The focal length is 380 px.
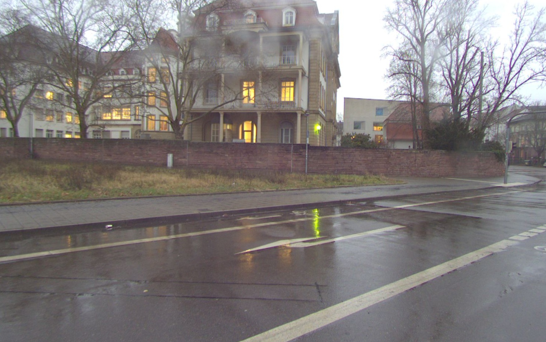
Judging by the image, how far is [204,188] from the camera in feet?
45.8

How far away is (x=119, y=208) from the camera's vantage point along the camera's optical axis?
31.3 ft

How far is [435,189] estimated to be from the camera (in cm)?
1904

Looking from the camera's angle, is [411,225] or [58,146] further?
[58,146]

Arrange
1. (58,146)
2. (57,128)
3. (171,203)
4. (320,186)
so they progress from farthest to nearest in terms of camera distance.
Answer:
(57,128), (58,146), (320,186), (171,203)

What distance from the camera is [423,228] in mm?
8723

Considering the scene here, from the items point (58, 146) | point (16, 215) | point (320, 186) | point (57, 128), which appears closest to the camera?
point (16, 215)

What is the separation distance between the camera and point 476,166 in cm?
3544

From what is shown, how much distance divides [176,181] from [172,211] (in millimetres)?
6278

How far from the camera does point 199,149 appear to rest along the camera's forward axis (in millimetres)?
32236

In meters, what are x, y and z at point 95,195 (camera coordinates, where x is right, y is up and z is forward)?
(-5.35, -0.70, 11.04)

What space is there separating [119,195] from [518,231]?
10493 mm

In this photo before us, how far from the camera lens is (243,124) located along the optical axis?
44.8m

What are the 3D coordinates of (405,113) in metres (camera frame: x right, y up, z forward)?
(22.06, 9.24, 63.64)

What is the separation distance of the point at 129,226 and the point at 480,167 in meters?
35.4

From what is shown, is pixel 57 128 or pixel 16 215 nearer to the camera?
pixel 16 215

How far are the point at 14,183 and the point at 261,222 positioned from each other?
7.92 meters

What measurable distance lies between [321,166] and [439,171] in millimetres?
10527

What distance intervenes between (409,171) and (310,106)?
14.8m

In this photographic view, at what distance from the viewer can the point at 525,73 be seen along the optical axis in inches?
1314

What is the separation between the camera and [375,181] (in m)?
21.2

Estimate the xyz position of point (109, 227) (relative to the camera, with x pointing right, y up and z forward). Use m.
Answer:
(-3.55, -1.18, 8.02)
